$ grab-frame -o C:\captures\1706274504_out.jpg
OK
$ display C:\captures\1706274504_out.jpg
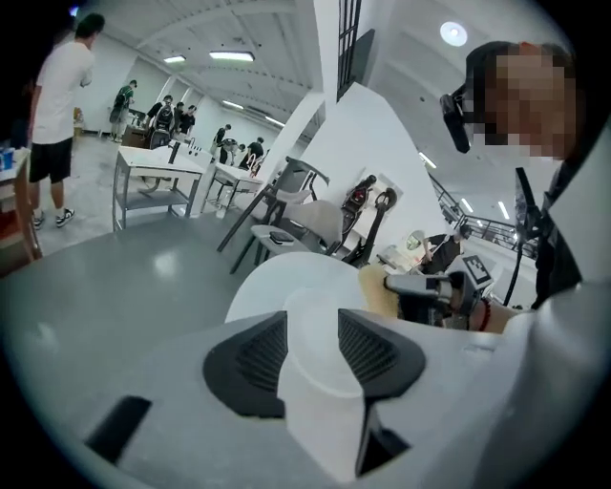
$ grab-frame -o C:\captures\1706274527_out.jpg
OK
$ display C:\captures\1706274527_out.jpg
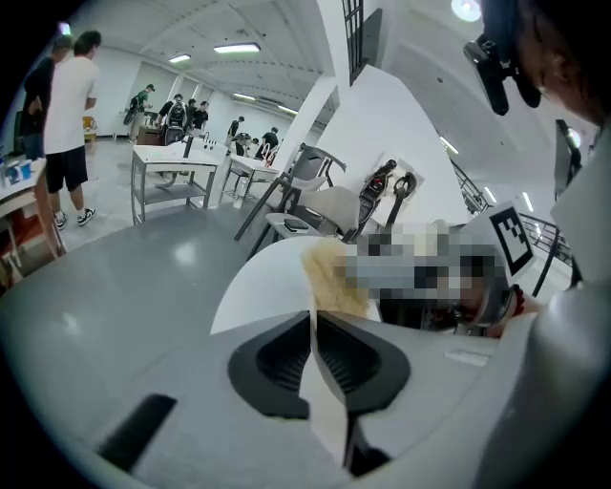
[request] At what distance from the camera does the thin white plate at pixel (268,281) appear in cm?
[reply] 17.7 centimetres
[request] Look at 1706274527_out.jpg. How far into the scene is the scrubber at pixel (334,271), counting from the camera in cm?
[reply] 13.3 centimetres
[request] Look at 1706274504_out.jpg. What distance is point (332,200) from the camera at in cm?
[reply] 313.8 centimetres
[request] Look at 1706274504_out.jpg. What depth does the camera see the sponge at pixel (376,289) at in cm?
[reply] 20.6 centimetres
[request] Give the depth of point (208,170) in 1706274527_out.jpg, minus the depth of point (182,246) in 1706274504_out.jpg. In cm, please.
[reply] 21.0 centimetres
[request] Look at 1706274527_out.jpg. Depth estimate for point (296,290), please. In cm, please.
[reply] 19.3 centimetres
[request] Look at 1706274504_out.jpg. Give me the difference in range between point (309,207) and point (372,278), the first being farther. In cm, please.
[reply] 90.6 centimetres
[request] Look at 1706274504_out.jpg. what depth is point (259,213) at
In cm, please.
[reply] 103.9 centimetres
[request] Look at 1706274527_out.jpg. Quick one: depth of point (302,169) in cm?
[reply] 181.6 centimetres
